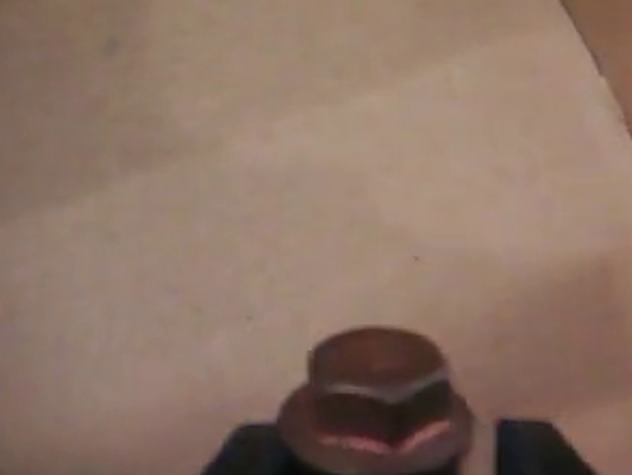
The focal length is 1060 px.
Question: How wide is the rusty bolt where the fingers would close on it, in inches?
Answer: 0.5

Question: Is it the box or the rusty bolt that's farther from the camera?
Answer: box

